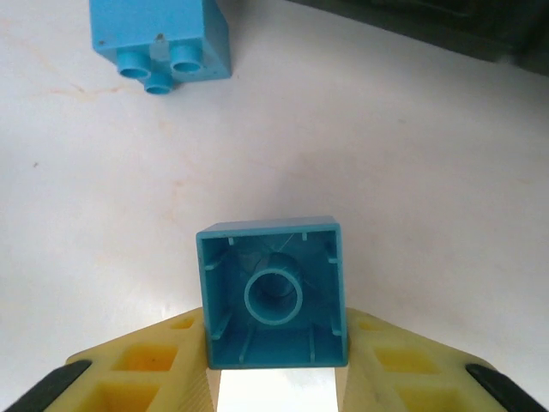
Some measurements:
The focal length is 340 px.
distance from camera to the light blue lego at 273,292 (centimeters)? That's 8.7 centimeters.
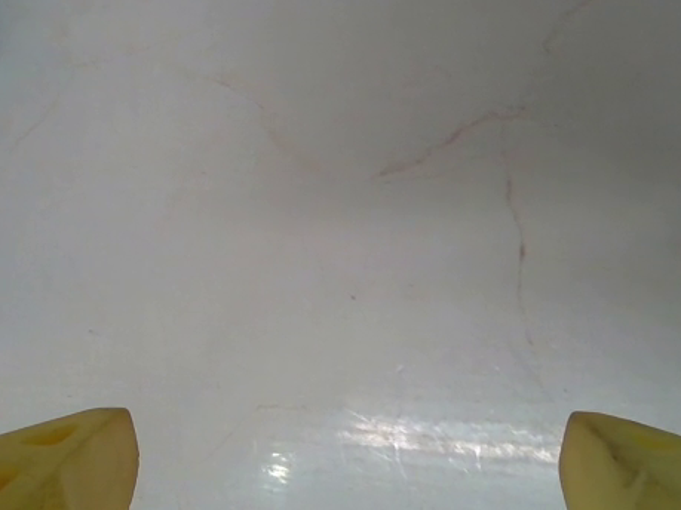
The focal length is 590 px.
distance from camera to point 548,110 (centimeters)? That's 13.9 centimeters.
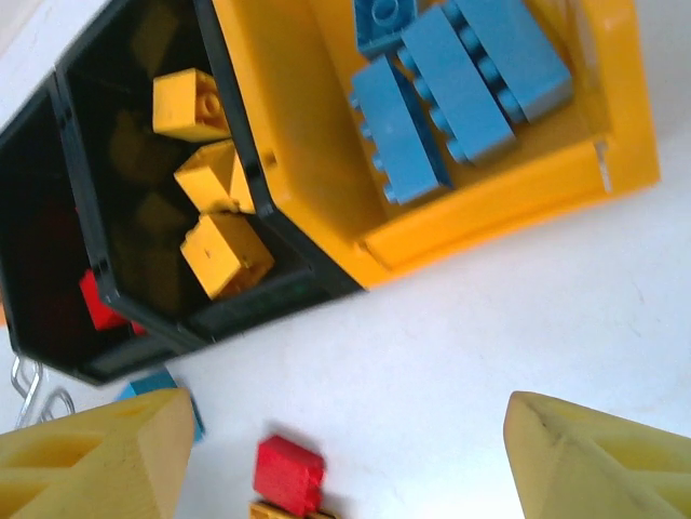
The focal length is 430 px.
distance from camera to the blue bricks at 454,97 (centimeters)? That's 17.0 centimeters.
